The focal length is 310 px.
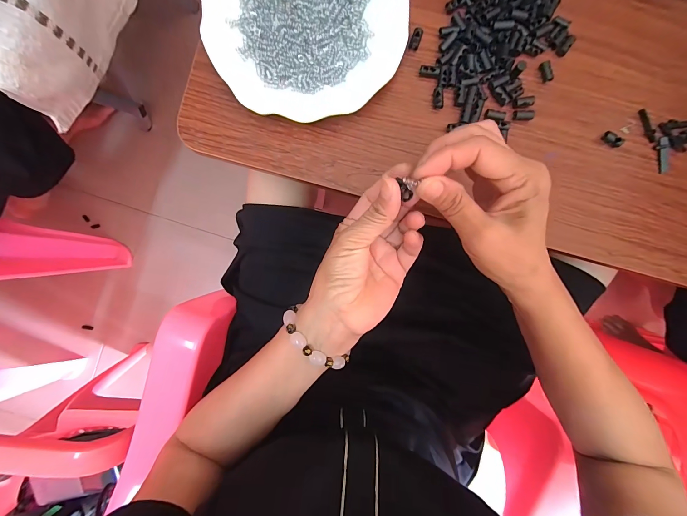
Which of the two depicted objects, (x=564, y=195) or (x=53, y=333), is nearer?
(x=564, y=195)

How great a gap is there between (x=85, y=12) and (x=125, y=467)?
0.54 m

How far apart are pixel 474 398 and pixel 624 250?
24.1 centimetres

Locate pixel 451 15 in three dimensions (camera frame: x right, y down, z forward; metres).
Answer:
(0.108, -0.242, 0.308)

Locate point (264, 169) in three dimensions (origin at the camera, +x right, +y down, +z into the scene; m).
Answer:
(-0.079, -0.088, 0.306)

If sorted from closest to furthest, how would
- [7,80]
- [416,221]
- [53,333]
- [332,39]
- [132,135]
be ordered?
[416,221], [332,39], [7,80], [132,135], [53,333]

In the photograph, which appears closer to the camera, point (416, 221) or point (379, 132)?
point (416, 221)

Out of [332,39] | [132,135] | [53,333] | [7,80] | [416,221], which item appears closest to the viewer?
[416,221]

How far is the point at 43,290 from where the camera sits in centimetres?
85.0

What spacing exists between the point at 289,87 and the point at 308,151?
0.06 m

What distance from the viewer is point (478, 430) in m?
0.43

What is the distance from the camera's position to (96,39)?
407 millimetres

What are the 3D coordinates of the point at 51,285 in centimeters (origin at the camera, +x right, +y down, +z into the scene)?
(-80.9, 7.6, 85.6)

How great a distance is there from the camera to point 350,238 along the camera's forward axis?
0.23 m

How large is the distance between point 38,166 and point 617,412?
830 mm

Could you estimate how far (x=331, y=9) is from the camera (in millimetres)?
294

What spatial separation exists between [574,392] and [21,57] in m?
0.64

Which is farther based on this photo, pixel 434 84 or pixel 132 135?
pixel 132 135

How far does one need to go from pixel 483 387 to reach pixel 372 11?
44.9cm

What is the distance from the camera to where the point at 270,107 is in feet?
0.93

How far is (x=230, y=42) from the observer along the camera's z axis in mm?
288

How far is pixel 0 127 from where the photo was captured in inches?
16.39

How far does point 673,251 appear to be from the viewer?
0.32 m
